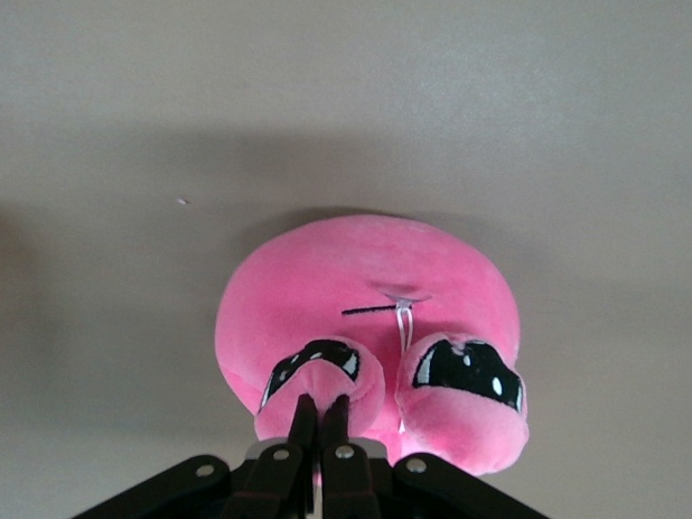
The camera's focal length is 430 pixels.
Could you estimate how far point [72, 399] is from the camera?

382 mm.

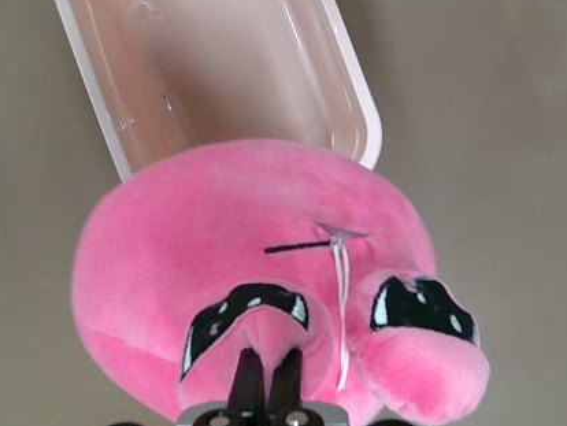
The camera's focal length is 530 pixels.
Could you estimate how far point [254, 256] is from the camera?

203 mm.

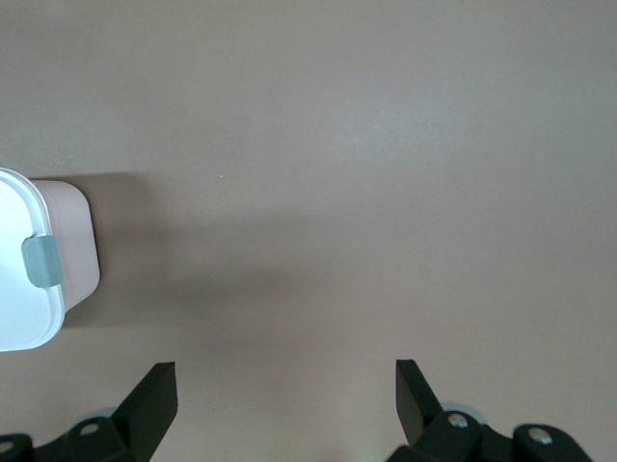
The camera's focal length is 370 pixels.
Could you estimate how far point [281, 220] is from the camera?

592 mm.

